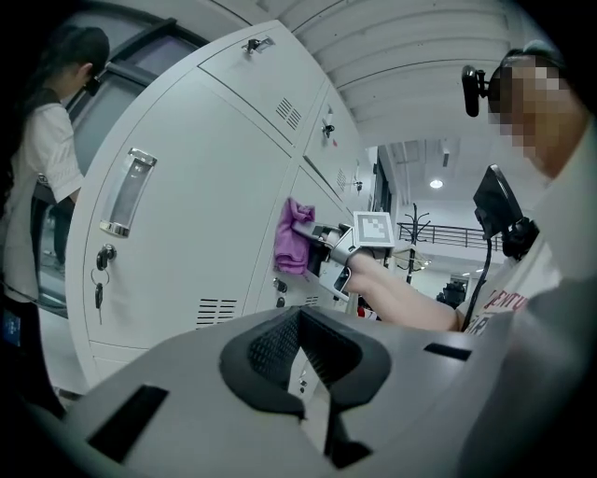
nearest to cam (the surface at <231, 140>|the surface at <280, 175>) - the surface at <231, 140>
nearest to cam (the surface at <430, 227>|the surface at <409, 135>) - the surface at <409, 135>
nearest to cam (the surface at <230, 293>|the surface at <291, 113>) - the surface at <230, 293>
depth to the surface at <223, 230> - 208 mm
